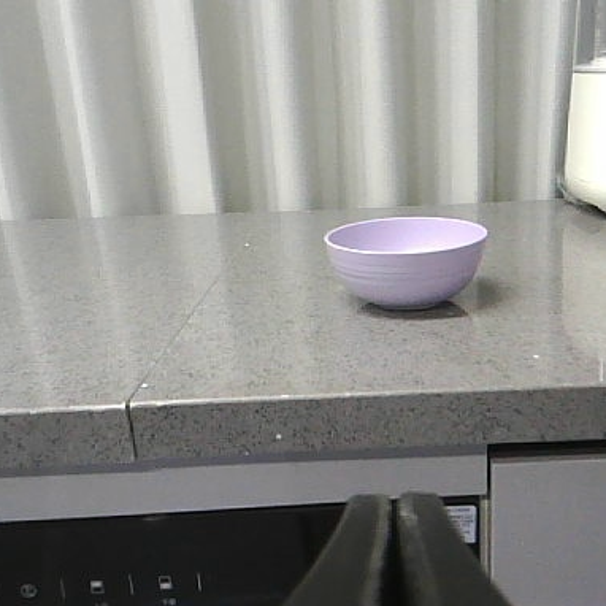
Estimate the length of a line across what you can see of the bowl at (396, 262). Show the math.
Real size: about 11.5 cm
Edge pixels: (332, 262), (478, 262)
Size in the image = 478 - 332 = 146 px
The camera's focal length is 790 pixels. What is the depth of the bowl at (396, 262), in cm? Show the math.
Depth = focal length * real size / size in the image = 790 * 11.5 / 146 = 62.2 cm
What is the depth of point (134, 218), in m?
1.077
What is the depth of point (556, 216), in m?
0.983
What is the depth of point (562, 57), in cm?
103.4
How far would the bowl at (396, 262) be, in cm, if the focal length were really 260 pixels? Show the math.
Depth = focal length * real size / size in the image = 260 * 11.5 / 146 = 20.5 cm
